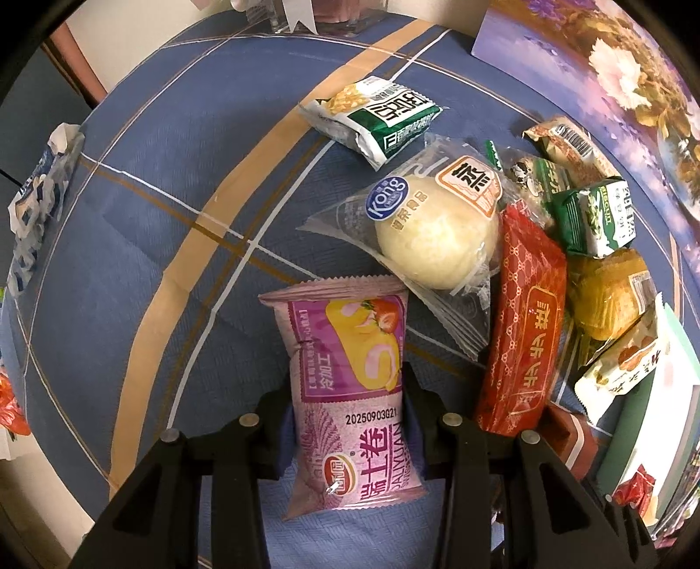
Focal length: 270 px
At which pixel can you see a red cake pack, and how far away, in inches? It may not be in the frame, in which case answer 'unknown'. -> (525, 333), 4 inches
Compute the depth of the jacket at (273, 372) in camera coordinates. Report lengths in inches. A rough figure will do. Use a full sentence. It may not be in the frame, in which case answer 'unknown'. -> unknown
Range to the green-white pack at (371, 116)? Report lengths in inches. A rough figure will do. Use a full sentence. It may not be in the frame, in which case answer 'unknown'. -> The depth at the green-white pack at (371, 116) is 5 inches.
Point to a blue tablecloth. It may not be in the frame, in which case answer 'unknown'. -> (152, 245)
